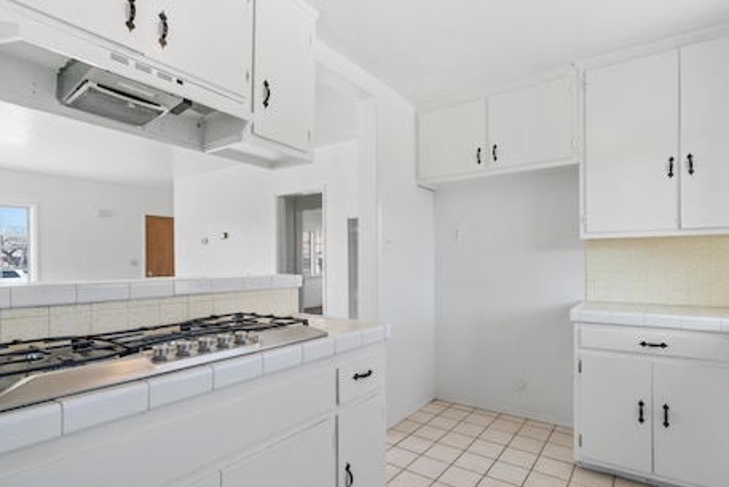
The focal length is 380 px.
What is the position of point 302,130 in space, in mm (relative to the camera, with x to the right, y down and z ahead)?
(-289, -542, 1911)

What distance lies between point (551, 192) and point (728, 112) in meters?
1.06

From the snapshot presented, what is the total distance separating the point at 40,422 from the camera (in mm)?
729

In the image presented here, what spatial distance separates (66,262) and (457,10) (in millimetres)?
3114

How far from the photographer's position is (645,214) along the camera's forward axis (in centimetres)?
214

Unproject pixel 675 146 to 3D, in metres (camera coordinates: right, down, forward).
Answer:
(1.79, -0.55, 2.07)

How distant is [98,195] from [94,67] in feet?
8.22

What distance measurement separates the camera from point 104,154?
257 centimetres

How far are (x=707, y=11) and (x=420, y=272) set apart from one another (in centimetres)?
231

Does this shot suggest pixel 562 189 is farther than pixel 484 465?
Yes

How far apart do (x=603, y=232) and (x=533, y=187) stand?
29.1 inches

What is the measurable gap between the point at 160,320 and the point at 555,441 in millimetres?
2506

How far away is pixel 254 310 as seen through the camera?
6.09 ft

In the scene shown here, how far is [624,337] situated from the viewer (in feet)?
6.35

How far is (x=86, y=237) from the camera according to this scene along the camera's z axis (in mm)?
3185

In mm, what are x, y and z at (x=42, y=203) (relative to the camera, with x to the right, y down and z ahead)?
(-2443, -288, 3134)

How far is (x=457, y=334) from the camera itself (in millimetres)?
3205

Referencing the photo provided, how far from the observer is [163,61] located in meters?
1.40

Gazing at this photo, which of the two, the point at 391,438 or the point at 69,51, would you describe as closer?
the point at 69,51

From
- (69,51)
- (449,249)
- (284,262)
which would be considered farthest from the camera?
(284,262)

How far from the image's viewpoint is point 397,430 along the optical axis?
8.84 ft

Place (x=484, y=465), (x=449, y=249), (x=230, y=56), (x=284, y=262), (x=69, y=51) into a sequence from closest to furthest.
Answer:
(x=69, y=51) < (x=230, y=56) < (x=484, y=465) < (x=449, y=249) < (x=284, y=262)

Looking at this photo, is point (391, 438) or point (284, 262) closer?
point (391, 438)
